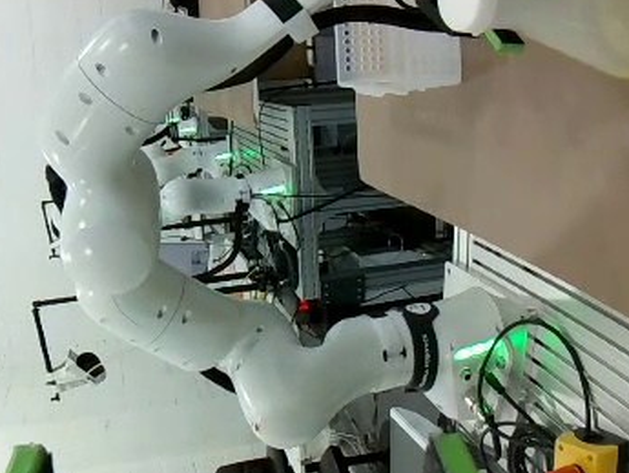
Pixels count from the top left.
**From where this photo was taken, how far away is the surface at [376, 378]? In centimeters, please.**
88 cm.

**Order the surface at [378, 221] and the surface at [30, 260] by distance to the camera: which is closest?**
The surface at [378, 221].

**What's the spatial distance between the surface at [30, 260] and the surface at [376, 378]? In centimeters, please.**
359 cm.

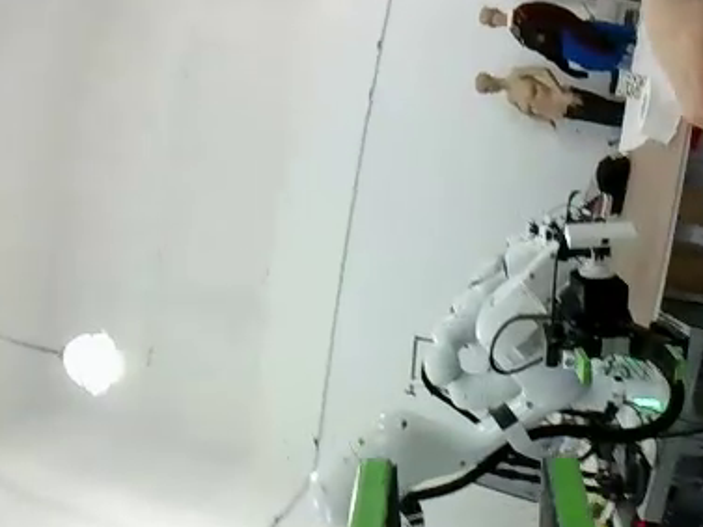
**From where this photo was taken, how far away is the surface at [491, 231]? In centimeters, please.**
409 cm.

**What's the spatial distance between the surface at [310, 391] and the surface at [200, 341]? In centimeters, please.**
82 cm.

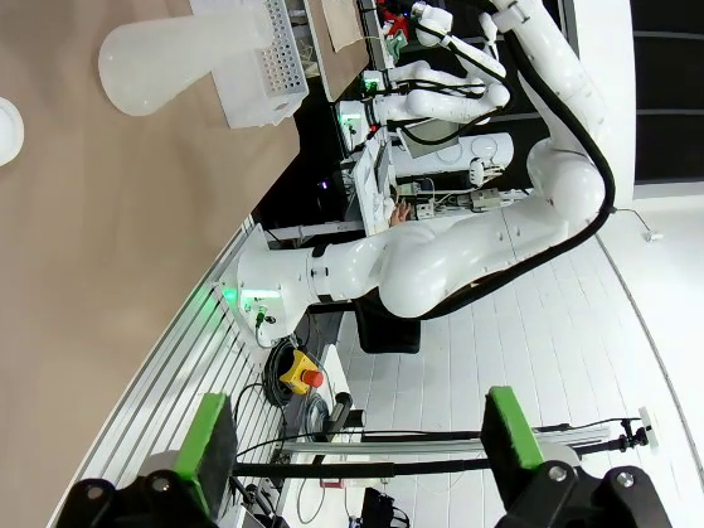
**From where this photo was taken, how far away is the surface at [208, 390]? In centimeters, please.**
75 cm.

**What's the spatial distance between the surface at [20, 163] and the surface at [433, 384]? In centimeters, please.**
326 cm.

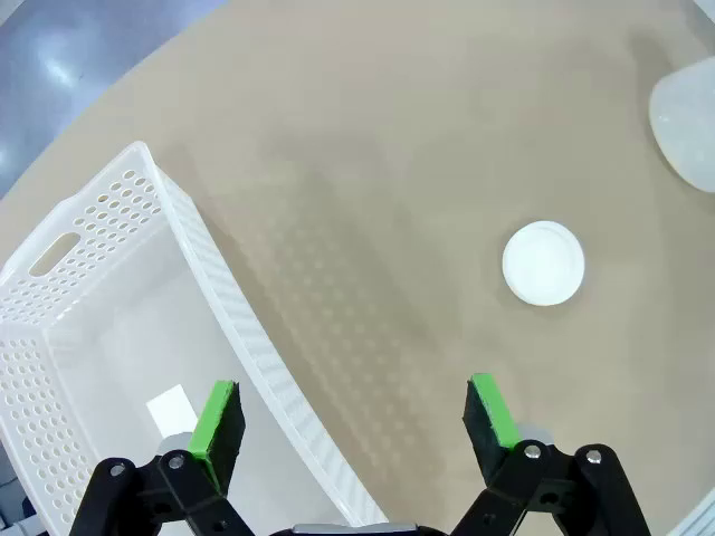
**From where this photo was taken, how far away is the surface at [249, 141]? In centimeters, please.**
28 cm.

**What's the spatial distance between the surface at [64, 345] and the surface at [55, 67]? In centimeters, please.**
188 cm.

